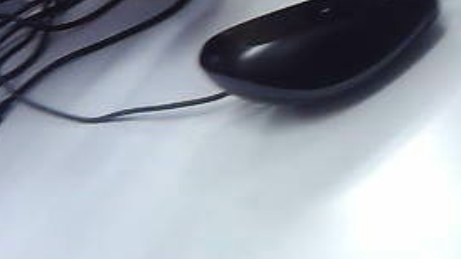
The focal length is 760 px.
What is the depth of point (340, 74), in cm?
32.9
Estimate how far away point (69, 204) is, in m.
0.381
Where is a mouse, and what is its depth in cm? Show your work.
Pixel: (315, 49)
Edge pixels: (217, 82), (438, 11)
Size in pixels = sqrt((438 - 217)**2 + (82 - 11)**2) = 232 px
Actual size ~ 10.3 cm
Distance = focal length * actual size / size in pixels = 760 * 10.3 / 232 = 33.7 cm
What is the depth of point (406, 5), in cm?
33.8
